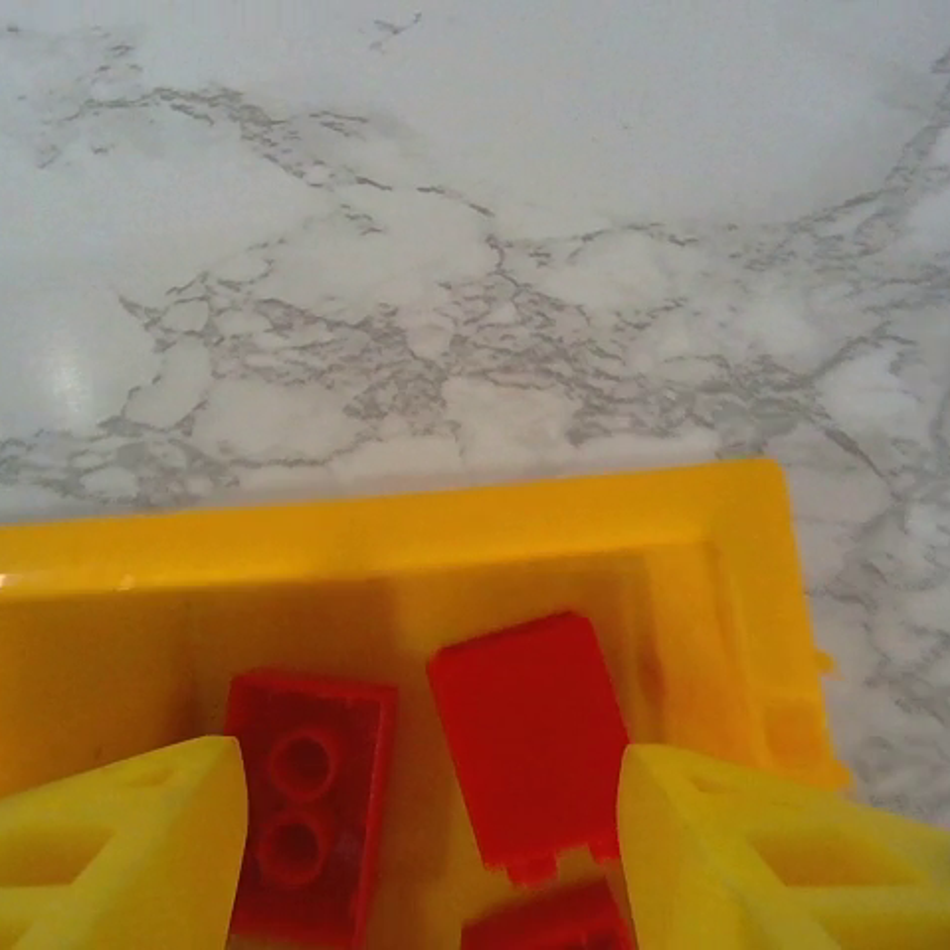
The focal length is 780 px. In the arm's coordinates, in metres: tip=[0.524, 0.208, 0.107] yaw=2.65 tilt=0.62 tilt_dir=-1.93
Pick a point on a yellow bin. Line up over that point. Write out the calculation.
Yellow bin: at (351, 517)
Spot straight below the gripper: (461, 730)
Offset right in the image ≈ -0.012 m
Offset up in the image ≈ 0.032 m
Image right, in the arm's axes = (cos(yaw), sin(yaw)) = (cos(2.65), sin(2.65)) = (-0.882, 0.472)
Image up, in the arm's axes = (-sin(yaw), cos(yaw)) = (-0.472, -0.882)
Move = offset right × image right + offset up × image up = -0.012 × (-0.882, 0.472) + 0.032 × (-0.472, -0.882) = (-0.005, -0.034) m
Goal = tip + move = (0.524, 0.208) + (-0.005, -0.034) = (0.519, 0.174) m
Distance to move = √((-0.005)² + (-0.034)²) = 0.034 m
Lined up to begin with (within 0.02 m)? 0.034 ≥ 0.02, so no
